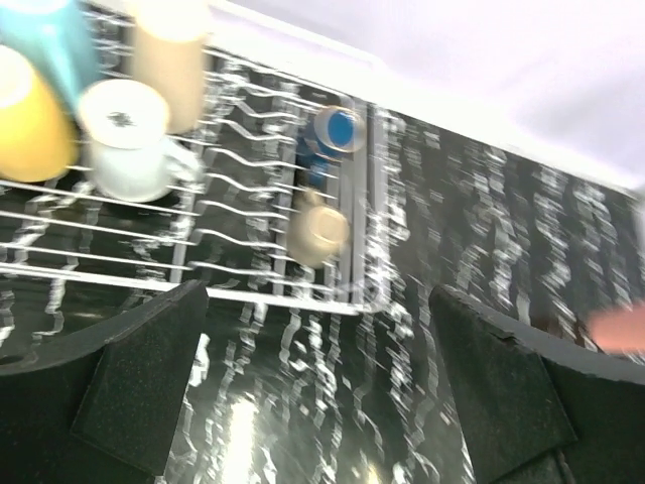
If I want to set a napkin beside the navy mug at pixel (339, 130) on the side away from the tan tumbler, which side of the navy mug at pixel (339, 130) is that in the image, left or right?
right

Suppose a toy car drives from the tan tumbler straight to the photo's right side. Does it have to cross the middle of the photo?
yes

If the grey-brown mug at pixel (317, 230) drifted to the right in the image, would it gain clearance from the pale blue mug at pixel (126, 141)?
yes

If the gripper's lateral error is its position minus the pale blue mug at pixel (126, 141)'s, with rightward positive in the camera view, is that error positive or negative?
positive

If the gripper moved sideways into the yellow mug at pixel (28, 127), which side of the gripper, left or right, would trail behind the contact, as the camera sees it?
right

